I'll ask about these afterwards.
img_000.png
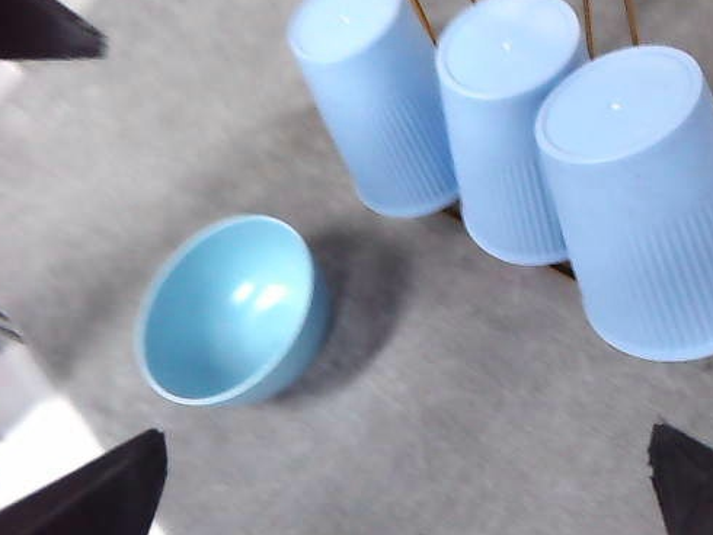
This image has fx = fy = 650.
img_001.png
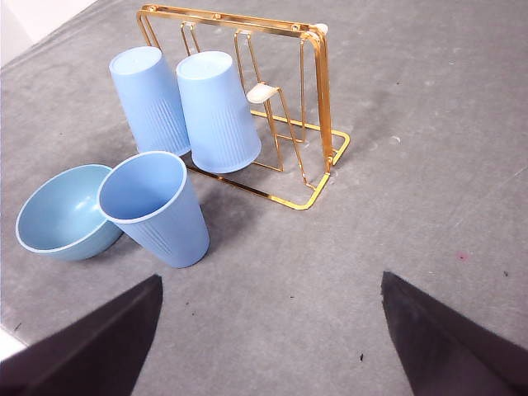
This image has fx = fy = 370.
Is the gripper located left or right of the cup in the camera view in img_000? left
